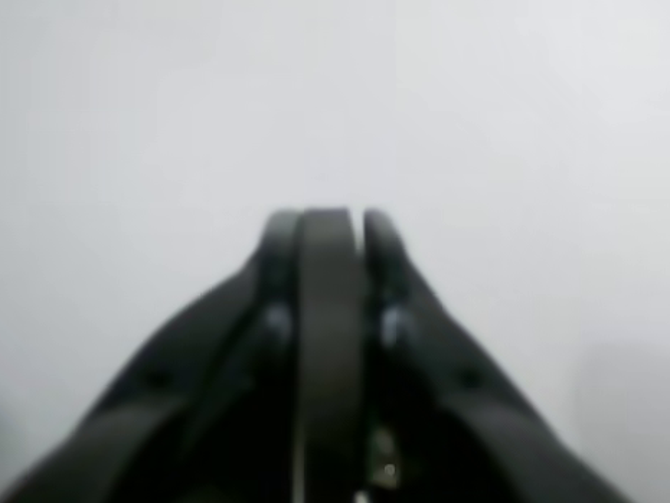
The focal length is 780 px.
The surface at (x=136, y=434) sits 7.5 centimetres from the camera.
Taking depth into account, the surface at (x=62, y=113) and the tabletop near (x=306, y=0) are 9.0 centimetres apart.
The depth of the tabletop near (x=306, y=0) is 24.6 centimetres.
Along the camera's viewing axis, the surface at (x=41, y=368) is 26.1 centimetres out.
The camera sees the surface at (x=94, y=224) at a depth of 25.8 centimetres.
In the real scene, the surface at (x=51, y=325) and the surface at (x=41, y=368) are separated by 1.5 centimetres, point to point.
The z-distance from the camera to the surface at (x=51, y=325) is 26.1 centimetres.
